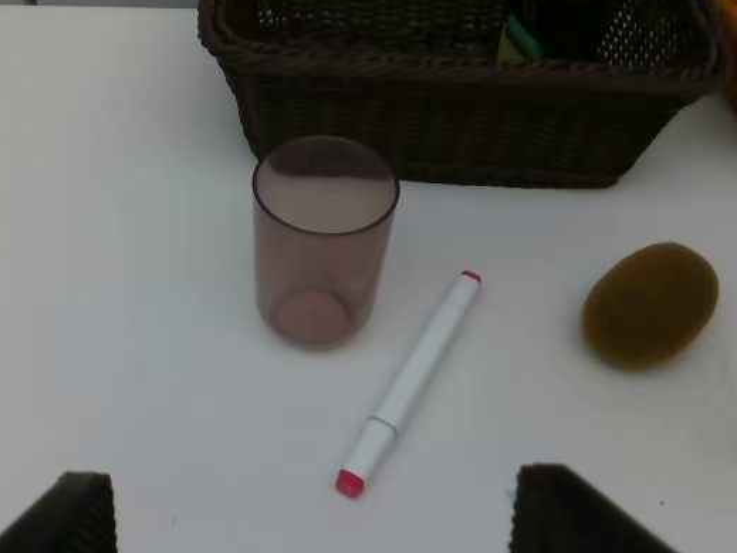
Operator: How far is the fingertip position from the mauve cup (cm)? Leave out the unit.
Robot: 32.1
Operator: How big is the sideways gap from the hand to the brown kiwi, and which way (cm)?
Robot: 19.2 to the right
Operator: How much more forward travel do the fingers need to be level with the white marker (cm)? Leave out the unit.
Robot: 27.1
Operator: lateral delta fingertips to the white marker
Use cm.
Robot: 4.6 to the right
